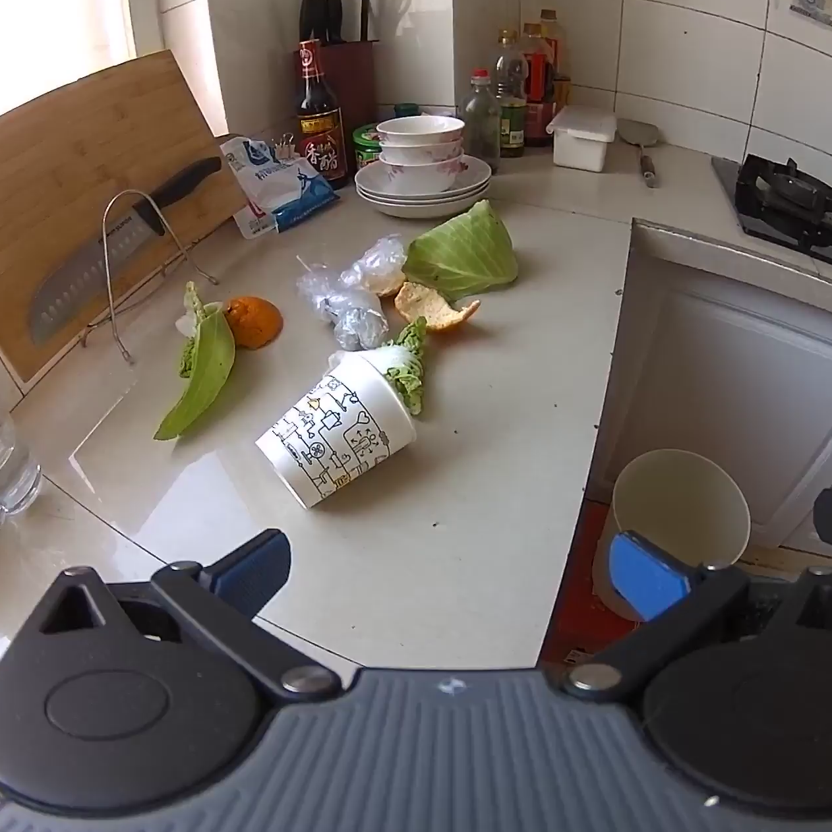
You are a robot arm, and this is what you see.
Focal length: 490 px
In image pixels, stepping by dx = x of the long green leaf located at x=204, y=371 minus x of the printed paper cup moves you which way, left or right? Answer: Left
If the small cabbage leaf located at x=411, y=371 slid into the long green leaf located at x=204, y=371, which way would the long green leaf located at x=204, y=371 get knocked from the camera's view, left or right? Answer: Left
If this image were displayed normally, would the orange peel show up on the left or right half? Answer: Left
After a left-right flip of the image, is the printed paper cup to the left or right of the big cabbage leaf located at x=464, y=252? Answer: Right
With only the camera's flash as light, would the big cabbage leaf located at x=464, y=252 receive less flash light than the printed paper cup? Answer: Yes
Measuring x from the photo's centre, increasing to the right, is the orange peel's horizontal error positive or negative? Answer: Negative
